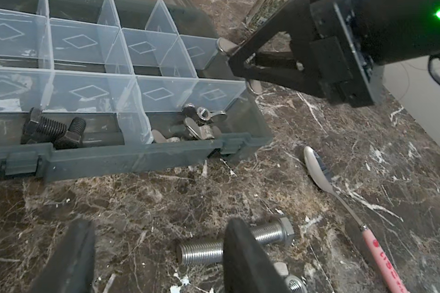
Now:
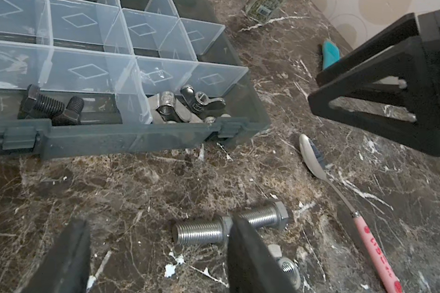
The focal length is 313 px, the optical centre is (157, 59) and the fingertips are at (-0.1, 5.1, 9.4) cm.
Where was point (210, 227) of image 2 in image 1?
[214, 245]
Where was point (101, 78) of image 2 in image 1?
[102, 98]
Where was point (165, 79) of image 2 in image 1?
[166, 97]
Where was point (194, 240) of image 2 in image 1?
[199, 260]
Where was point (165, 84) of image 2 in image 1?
[166, 101]
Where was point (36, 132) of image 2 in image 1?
[38, 156]
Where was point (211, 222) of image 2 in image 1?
[216, 240]
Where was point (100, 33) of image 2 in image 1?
[101, 53]
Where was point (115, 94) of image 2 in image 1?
[116, 113]
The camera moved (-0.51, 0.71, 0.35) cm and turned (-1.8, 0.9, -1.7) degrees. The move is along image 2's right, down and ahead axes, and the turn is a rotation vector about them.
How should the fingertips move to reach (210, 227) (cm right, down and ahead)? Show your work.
Same point in image 1: (214, 245)
Lens distortion: small
Without the rotation = (214, 245) rotated by (1.8, -0.9, 1.7) degrees = (203, 233)
Parallax in x = 203 - 210 = -7 px, too small to triangulate
Depth ≈ 25.9 cm
Right of the camera ≈ 4.4 cm
Down from the camera ≈ 13.0 cm
Offset = (right, down, depth) - fingertips = (4.4, 13.0, 25.9) - (-0.1, 5.1, 9.4) = (4.5, 7.9, 16.5) cm
Between the fingers? no
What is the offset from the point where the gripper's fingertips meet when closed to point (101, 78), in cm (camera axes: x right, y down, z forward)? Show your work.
Same point in image 1: (102, 98)
Lens distortion: small
Without the rotation = (102, 98) rotated by (1.8, -0.9, 1.7) degrees = (96, 86)
Parallax in y = 86 - 78 = 8 px, too small to triangulate
Depth ≈ 29.3 cm
Right of the camera = (x - centre x) * depth / focal length = (101 - 157) * 29.3 / 313 = -5.2 cm
Down from the camera = (y - centre y) * depth / focal length = (78 - 59) * 29.3 / 313 = 1.8 cm
Offset = (right, down, depth) - fingertips = (-5.2, 1.8, 29.3) - (-0.1, 5.1, 9.4) = (-5.1, -3.3, 19.9) cm
Between the fingers? no
